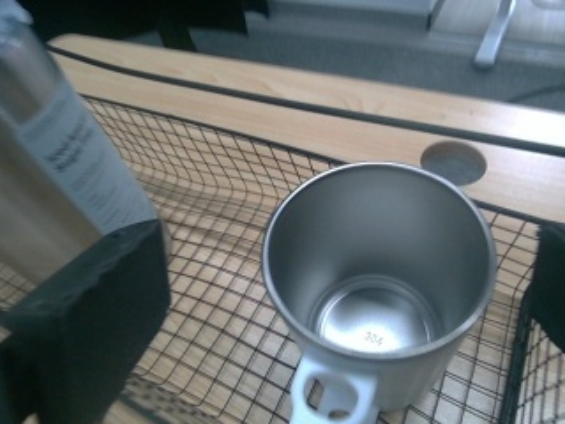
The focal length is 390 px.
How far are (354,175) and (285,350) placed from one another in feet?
0.381

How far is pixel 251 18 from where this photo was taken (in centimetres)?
194.0

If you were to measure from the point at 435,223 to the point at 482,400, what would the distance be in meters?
0.101

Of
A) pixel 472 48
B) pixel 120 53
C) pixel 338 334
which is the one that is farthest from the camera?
pixel 472 48

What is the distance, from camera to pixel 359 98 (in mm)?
368

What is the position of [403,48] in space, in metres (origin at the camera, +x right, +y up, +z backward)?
(0.505, 0.679, -1.553)

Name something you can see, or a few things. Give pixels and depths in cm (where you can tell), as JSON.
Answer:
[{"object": "steel mug", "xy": [378, 283], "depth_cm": 22.2}, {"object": "half-cropped tumbler", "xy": [20, 151], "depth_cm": 17.4}, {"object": "wire basket", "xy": [205, 257]}]

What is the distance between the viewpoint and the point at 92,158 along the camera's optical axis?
206mm

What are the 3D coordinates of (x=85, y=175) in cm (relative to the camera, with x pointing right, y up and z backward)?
(-9.9, 1.8, -20.3)

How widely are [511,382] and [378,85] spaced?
0.928ft

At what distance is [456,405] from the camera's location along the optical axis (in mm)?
193

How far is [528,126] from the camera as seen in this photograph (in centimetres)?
30.4

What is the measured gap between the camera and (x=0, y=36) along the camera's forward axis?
16.6cm

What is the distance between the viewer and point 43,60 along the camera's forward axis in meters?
0.179

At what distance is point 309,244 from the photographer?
19.1 centimetres

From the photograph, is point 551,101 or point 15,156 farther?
point 551,101

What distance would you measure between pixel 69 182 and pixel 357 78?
56.80 inches

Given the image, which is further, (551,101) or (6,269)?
(551,101)
